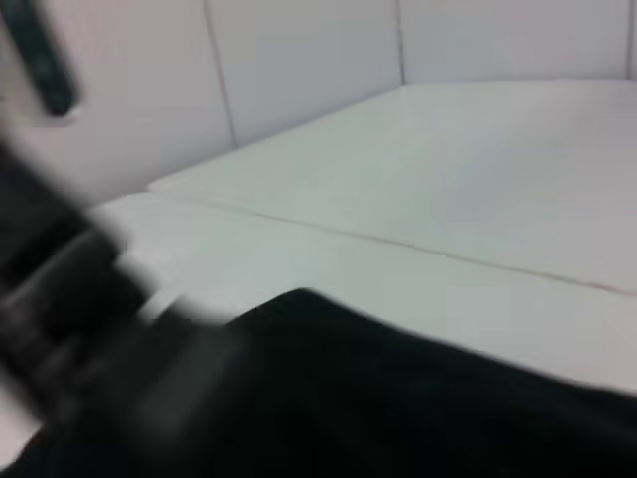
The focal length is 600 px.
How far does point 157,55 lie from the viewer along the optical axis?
826mm

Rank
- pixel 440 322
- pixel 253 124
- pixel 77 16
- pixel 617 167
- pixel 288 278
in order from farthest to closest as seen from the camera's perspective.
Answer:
pixel 253 124 → pixel 77 16 → pixel 617 167 → pixel 288 278 → pixel 440 322

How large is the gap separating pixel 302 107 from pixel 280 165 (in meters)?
0.248

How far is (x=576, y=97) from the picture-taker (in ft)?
2.832

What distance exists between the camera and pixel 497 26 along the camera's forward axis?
39.38 inches

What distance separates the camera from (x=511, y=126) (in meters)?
0.781

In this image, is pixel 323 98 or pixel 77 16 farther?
pixel 323 98

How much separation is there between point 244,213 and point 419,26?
62.6 centimetres

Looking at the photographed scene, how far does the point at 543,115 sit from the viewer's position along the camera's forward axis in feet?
2.653

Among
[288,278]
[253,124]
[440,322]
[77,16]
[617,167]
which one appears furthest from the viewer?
[253,124]

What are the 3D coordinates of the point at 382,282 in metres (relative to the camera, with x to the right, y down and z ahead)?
(0.043, 0.031, 0.441)

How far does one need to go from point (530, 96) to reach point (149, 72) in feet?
1.823

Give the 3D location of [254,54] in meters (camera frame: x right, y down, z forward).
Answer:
(-0.107, -0.285, 0.926)

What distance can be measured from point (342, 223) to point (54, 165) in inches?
16.62

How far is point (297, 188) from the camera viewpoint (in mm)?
692

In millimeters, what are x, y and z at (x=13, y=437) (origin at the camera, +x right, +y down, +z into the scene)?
(-174, 111, 341)

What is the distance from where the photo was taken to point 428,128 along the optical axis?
0.841 meters

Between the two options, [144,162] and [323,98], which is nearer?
[144,162]

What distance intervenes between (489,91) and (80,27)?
0.628 m

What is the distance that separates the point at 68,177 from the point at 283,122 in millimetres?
355

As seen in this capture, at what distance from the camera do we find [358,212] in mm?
585

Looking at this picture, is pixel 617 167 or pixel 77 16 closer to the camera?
pixel 617 167

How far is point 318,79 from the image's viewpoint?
102.0cm
